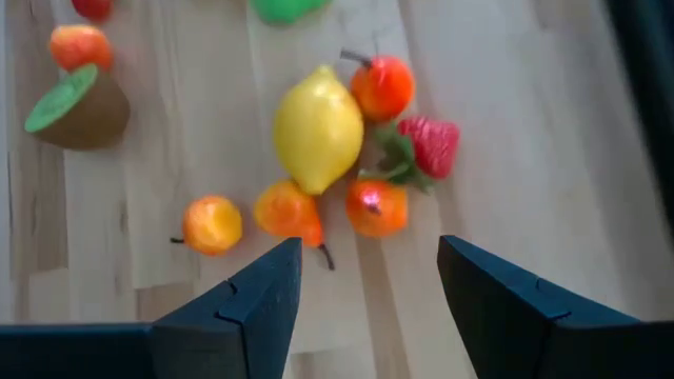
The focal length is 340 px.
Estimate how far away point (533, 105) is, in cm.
16.6
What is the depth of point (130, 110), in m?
0.200
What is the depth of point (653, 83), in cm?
15.0
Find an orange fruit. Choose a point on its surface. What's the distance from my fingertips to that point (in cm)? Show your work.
Where the fingertips would meet: at (376, 247), depth ≈ 10.9 cm
Orange fruit: at (80, 47), depth ≈ 19.4 cm
Ahead = object depth - fingertip depth = 19.4 - 10.9 = 8.5 cm
Right of the fingertips ≈ -16.2 cm
Down from the fingertips ≈ -10.0 cm
Total distance = √(ahead² + right² + down²) = √(8.5² + (-16.2)² + (-10.0)²) = 20.8 cm
